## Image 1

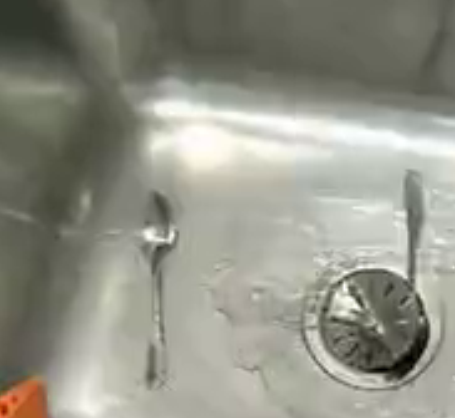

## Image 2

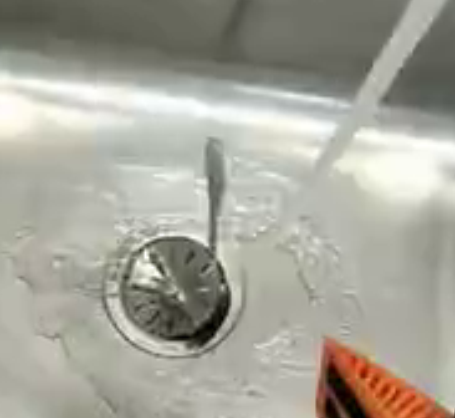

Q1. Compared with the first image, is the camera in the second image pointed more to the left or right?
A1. right

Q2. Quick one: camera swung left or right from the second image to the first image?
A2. left

